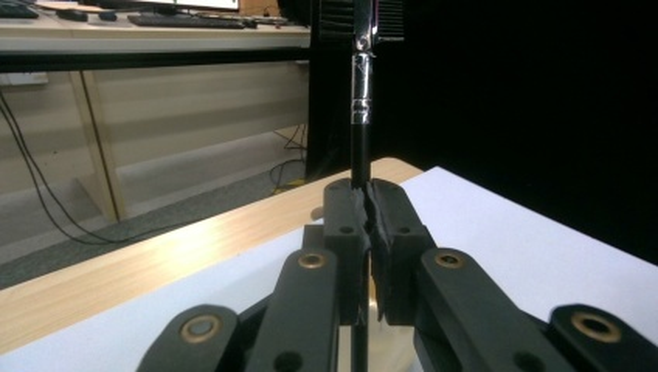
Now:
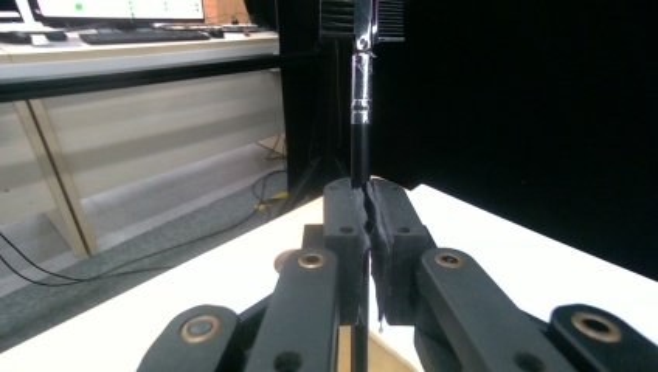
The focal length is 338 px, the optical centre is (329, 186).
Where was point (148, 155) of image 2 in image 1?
[178, 133]
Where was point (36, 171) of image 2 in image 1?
[81, 137]
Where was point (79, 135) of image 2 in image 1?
[121, 108]
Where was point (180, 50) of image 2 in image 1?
[217, 37]
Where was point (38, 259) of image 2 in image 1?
[77, 218]
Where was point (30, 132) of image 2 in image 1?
[80, 101]
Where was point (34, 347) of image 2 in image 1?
[131, 251]
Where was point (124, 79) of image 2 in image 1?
[174, 59]
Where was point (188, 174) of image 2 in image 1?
[210, 155]
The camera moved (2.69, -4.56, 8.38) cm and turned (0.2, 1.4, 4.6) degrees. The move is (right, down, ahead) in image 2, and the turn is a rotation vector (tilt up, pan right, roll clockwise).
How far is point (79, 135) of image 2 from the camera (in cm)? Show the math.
In image 1: (121, 108)
Lens distortion: small
With the camera's turn undone = (121, 108) rotated by (-0.2, -1.4, -4.6) degrees = (104, 126)
Disparity in x = 104 - 79 = 25 px
Pixels from centre = 104 - 329 = -225 px
Depth = (focal length · move right - pixels from centre · move ahead) / disparity = (338 · 2.69 - (-225) · 8.38) / 25 = (909.22 - (-1885.5)) / 25 = 2794.72 / 25 = 111.8 cm
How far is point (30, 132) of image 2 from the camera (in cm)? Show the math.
In image 1: (80, 101)
Lens distortion: small
With the camera's turn undone = (80, 101) rotated by (-0.2, -1.4, -4.6) degrees = (61, 122)
Disparity in x = 61 - 30 = 31 px
Pixels from centre = 61 - 329 = -268 px
Depth = (focal length · move right - pixels from centre · move ahead) / disparity = (338 · 2.69 - (-268) · 8.38) / 31 = (909.22 - (-2245.84)) / 31 = 3155.06 / 31 = 101.8 cm
